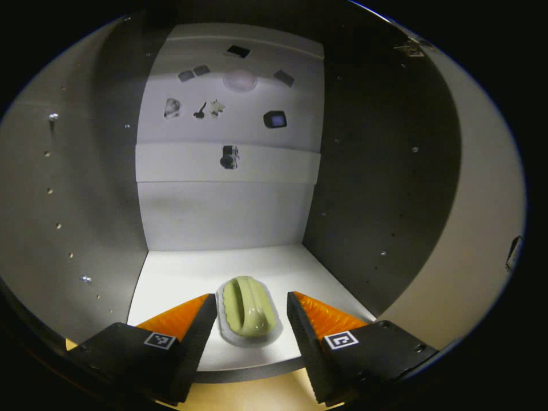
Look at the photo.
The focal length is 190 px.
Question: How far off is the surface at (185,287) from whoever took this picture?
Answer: Roughly 9.5 inches.

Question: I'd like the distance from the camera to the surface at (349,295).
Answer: Roughly 10.6 inches.

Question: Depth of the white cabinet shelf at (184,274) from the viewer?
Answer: Roughly 10.8 inches.

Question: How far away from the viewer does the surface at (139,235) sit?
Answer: Roughly 10.3 inches.

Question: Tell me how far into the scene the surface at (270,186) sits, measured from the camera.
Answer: Roughly 13.9 inches.

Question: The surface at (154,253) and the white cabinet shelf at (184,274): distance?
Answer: Roughly 3.8 inches.

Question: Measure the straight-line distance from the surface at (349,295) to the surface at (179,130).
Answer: Roughly 17.2 inches.

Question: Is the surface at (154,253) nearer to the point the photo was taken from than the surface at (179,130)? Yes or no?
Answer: No.

